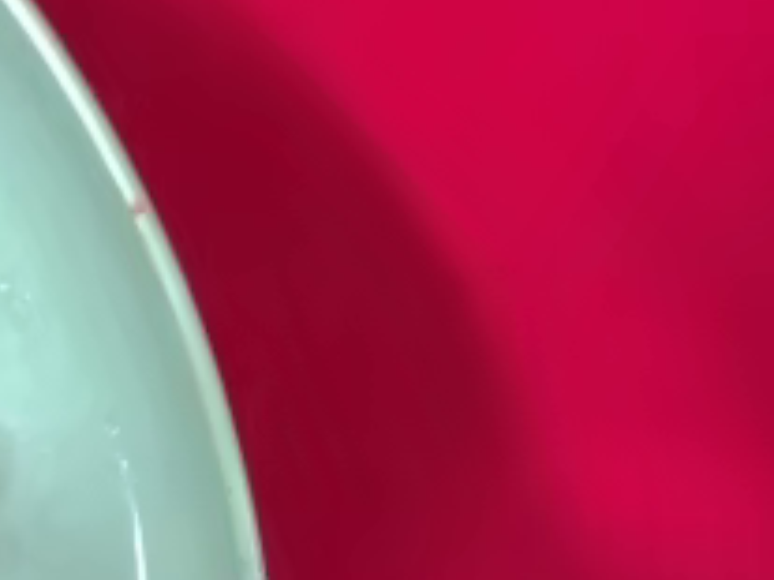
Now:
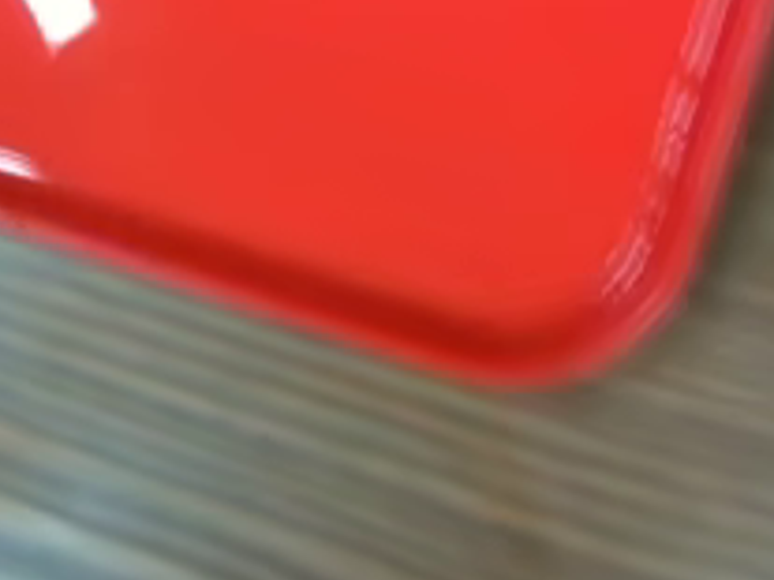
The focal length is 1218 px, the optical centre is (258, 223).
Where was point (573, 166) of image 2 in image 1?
out of view
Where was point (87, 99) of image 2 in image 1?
out of view
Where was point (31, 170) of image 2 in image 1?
out of view
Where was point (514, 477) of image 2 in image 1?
out of view
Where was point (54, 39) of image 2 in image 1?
out of view
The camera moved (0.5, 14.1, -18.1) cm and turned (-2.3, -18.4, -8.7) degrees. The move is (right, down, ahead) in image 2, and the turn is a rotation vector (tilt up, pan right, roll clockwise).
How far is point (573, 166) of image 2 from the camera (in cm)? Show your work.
In image 1: out of view, so can't triangulate
Depth: about 32.0 cm
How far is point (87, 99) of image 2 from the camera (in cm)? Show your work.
In image 1: out of view, so can't triangulate
Depth: about 35.3 cm
